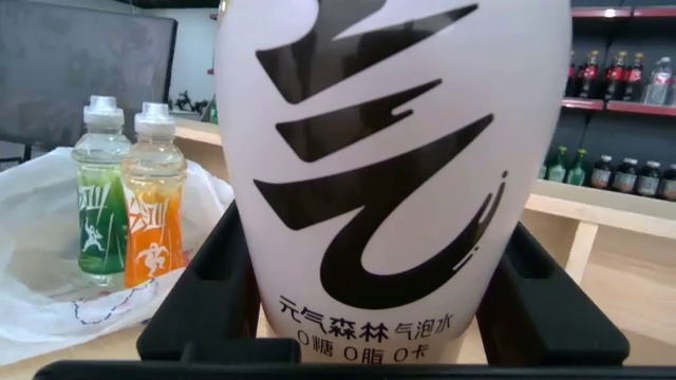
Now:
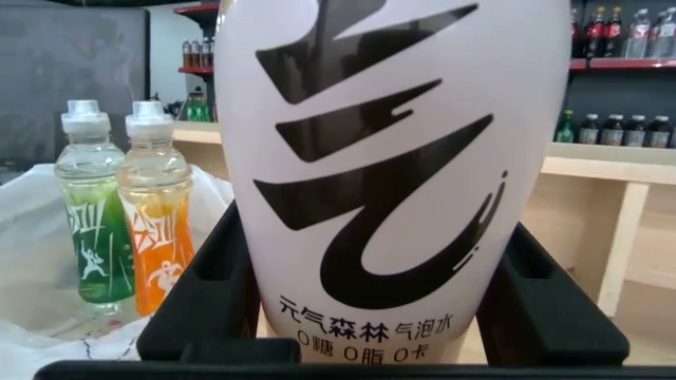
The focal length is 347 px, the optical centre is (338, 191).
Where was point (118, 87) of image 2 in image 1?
[141, 85]
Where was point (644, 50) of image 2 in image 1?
[664, 97]
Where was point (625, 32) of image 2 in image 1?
[646, 78]
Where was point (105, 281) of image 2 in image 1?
[101, 255]
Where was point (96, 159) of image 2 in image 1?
[108, 148]
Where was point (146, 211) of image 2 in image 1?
[142, 197]
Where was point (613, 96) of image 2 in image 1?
[627, 139]
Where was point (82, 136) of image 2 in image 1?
[99, 127]
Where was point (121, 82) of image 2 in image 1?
[144, 82]
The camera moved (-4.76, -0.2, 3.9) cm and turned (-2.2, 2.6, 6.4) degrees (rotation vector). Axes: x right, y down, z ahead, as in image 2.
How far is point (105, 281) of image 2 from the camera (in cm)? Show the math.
Match in image 1: (101, 255)
Lens distortion: small
Without the rotation = (101, 255) rotated by (2.2, -2.6, -6.4) degrees = (87, 271)
Shift in x = 87 - 105 = -18 px
Pixels from centre = 87 - 338 = -251 px
Depth = (focal length * move right - pixels from centre * move ahead) / shift = (347 * (-4.76) - (-251) * 3.9) / (-18) = (-1651.72 - (-978.9)) / (-18) = -672.82 / (-18) = 37.4 cm
